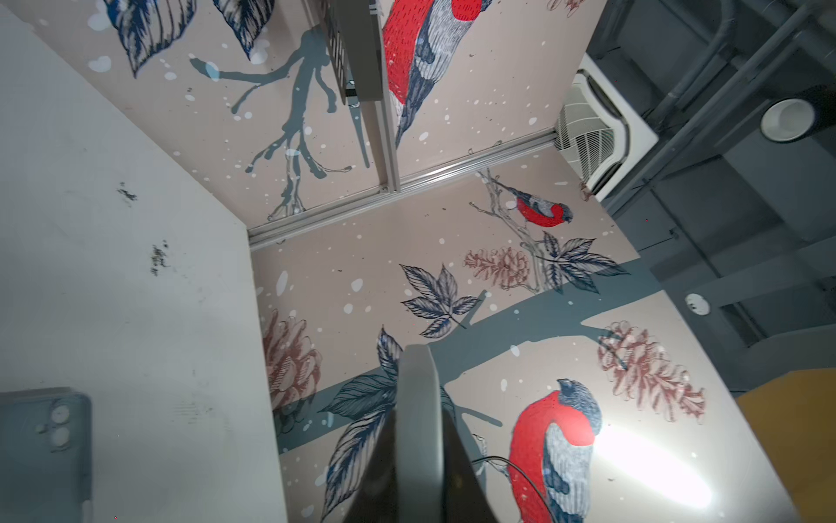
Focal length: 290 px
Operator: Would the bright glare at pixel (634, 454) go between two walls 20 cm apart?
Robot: Yes.
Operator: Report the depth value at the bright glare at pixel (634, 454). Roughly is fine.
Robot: About 0.60 m.
